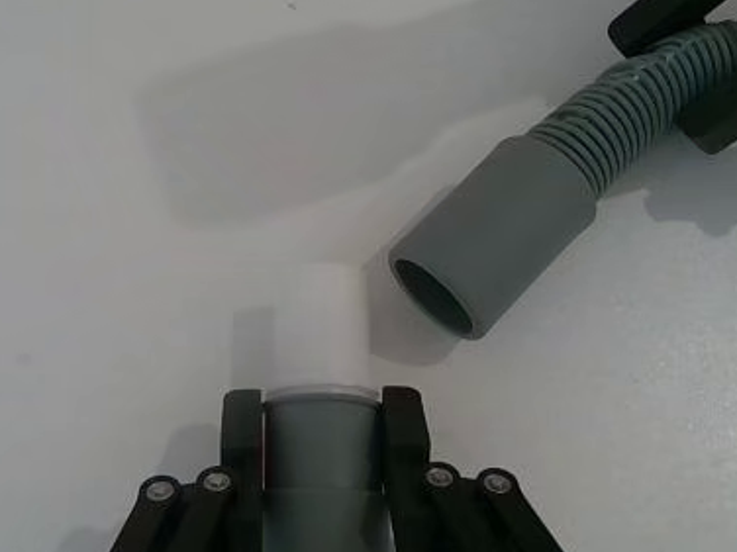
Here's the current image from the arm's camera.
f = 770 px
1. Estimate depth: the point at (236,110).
15.7cm
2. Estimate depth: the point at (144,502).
11.6cm
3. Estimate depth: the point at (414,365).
14.3cm
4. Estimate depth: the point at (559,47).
18.2cm
